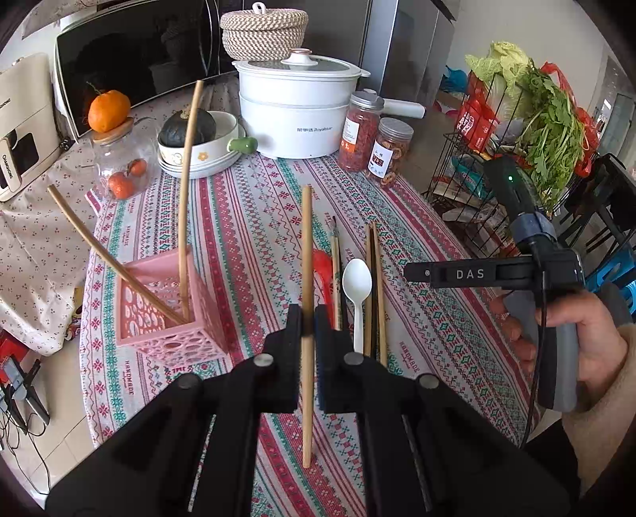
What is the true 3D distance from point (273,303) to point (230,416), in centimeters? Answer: 22.1
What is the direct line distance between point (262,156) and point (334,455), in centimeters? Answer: 47.5
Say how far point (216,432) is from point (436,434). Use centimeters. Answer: 5.4
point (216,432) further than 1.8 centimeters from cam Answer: Yes
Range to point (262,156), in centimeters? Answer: 44.0
